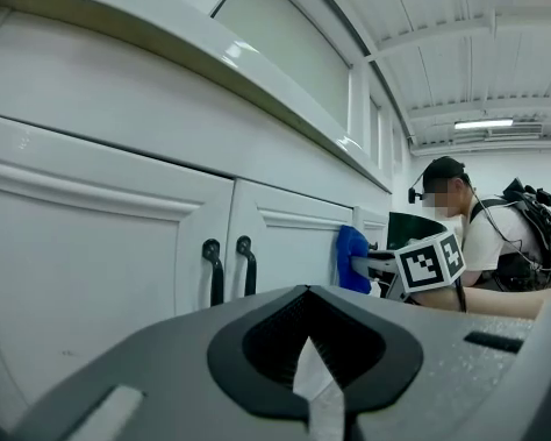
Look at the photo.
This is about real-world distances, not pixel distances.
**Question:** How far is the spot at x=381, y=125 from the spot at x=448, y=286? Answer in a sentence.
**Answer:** Taking depth into account, the spot at x=381, y=125 and the spot at x=448, y=286 are 305.3 centimetres apart.

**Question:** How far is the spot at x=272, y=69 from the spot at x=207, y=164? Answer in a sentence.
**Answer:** Taking depth into account, the spot at x=272, y=69 and the spot at x=207, y=164 are 13.5 centimetres apart.

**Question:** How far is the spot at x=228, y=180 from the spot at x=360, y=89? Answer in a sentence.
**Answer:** Taking depth into account, the spot at x=228, y=180 and the spot at x=360, y=89 are 220.5 centimetres apart.

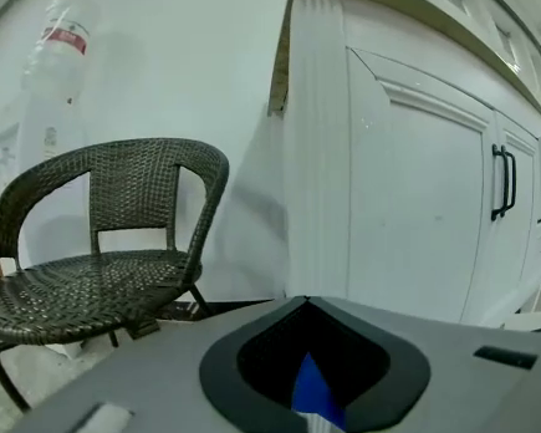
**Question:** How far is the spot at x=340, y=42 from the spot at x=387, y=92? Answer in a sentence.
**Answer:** Taking depth into account, the spot at x=340, y=42 and the spot at x=387, y=92 are 7.0 centimetres apart.

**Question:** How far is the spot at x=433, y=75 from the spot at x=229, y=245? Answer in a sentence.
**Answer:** Taking depth into account, the spot at x=433, y=75 and the spot at x=229, y=245 are 69.0 centimetres apart.

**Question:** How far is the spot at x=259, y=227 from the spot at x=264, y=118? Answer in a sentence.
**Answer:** Taking depth into account, the spot at x=259, y=227 and the spot at x=264, y=118 are 37.5 centimetres apart.

